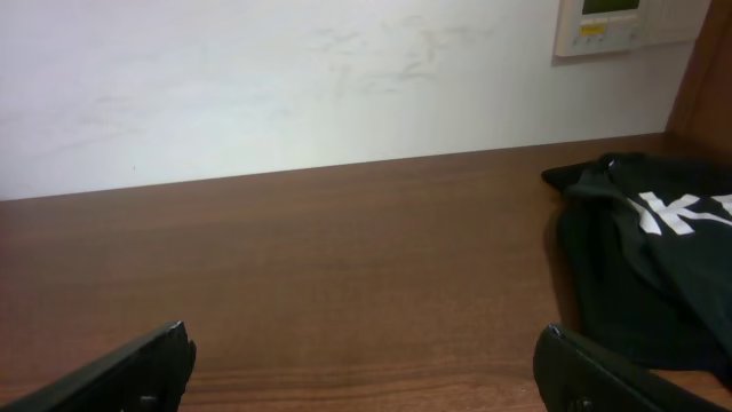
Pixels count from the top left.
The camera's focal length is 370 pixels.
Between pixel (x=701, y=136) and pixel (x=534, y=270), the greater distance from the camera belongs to pixel (x=701, y=136).
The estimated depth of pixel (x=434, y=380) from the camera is 269 mm.
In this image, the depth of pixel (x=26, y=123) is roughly 570 mm.
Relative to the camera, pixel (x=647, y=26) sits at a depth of 540 mm.
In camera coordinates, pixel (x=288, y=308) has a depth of 346 mm.
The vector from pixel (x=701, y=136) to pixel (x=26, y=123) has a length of 1069 mm.
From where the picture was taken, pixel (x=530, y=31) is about 545 mm away.
